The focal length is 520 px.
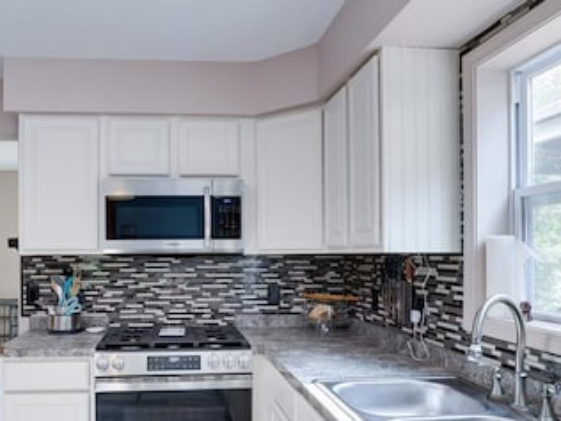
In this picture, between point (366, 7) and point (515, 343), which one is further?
point (366, 7)

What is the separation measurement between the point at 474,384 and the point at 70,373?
1.77 meters

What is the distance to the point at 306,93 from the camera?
2829mm

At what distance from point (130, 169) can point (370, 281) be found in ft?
4.84

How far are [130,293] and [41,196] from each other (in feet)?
2.58

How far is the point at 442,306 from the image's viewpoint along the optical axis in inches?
86.3

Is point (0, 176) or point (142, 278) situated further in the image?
point (0, 176)

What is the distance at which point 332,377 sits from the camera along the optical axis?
74.2 inches

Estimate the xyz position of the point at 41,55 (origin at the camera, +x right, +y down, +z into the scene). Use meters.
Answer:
(-1.29, -0.82, 2.72)

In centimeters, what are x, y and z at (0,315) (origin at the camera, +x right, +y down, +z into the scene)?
(-336, 126, 578)

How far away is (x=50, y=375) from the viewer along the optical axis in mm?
2347

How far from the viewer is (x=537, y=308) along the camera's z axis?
6.13 feet

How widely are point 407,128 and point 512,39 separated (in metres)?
0.45

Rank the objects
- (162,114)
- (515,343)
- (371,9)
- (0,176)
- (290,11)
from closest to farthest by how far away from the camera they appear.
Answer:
(515,343)
(371,9)
(290,11)
(162,114)
(0,176)

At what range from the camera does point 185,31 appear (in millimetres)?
2530

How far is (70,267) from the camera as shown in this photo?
3.00 m

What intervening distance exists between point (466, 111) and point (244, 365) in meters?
1.48

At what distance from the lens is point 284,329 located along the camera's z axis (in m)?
3.13

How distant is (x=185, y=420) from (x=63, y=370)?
2.11 feet

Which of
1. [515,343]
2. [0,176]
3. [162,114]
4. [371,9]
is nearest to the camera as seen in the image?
[515,343]

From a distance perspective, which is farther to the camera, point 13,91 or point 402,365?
point 13,91

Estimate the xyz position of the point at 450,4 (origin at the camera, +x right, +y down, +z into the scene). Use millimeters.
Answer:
(519, -641, 1778)

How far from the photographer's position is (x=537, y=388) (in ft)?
5.31
